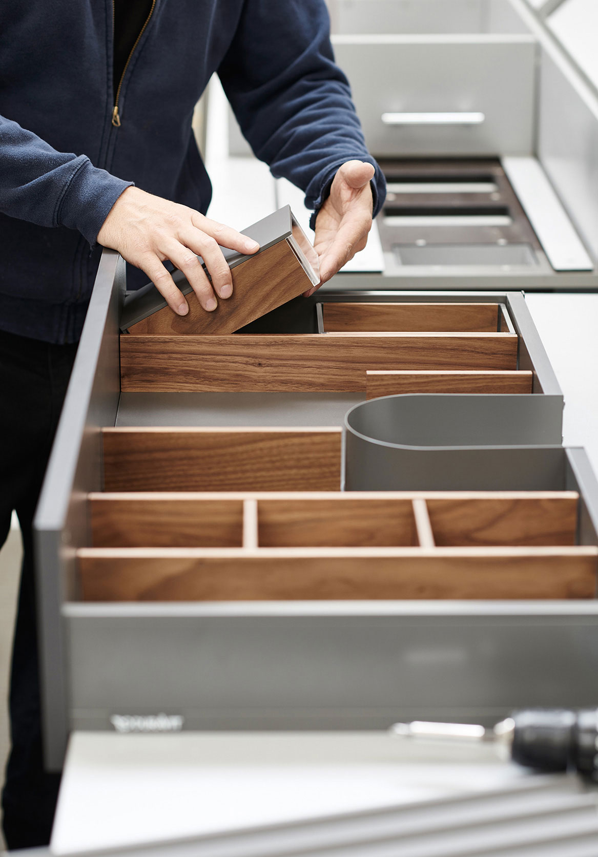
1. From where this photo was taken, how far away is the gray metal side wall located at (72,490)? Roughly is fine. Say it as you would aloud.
One hundred twelve centimetres
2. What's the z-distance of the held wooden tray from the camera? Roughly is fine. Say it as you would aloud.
One hundred forty-six centimetres
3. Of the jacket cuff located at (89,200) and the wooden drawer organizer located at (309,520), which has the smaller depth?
The wooden drawer organizer
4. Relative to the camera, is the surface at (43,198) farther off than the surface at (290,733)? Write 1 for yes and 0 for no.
1
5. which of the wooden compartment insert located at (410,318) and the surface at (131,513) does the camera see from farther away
The wooden compartment insert located at (410,318)
